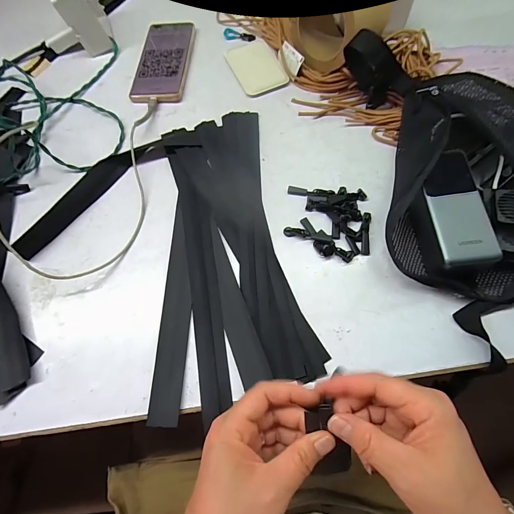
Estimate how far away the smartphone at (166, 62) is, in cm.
48.5
